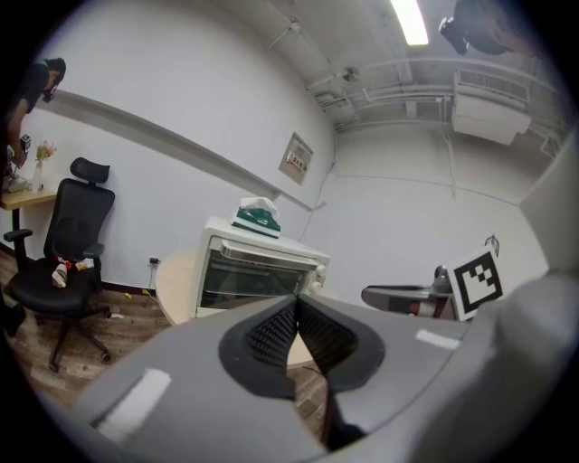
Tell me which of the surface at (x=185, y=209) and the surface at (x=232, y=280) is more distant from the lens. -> surface at (x=185, y=209)
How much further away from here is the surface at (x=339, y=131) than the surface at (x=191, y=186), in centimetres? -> 106.5
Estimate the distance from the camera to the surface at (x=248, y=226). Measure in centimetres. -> 39.8
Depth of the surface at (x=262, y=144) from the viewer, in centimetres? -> 124.2
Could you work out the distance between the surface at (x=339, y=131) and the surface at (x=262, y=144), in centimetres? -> 168.7
